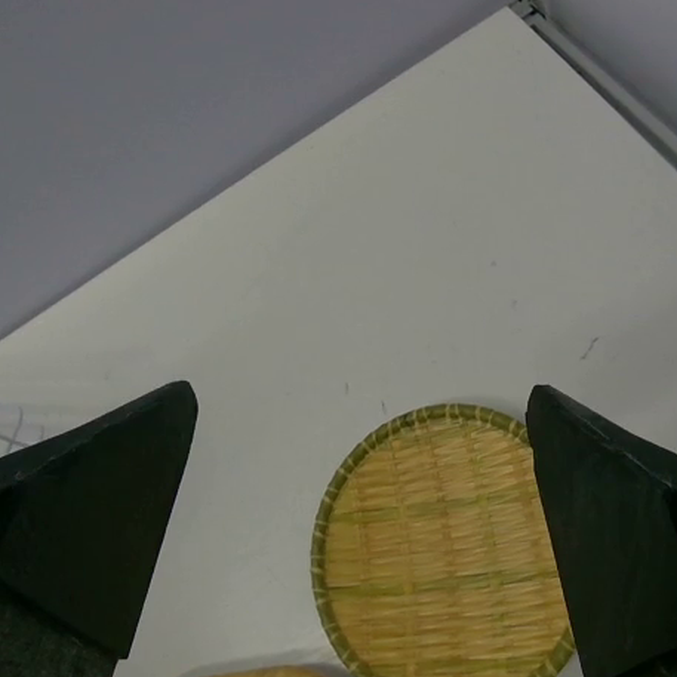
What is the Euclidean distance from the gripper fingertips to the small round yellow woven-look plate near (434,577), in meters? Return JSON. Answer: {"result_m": 0.247}
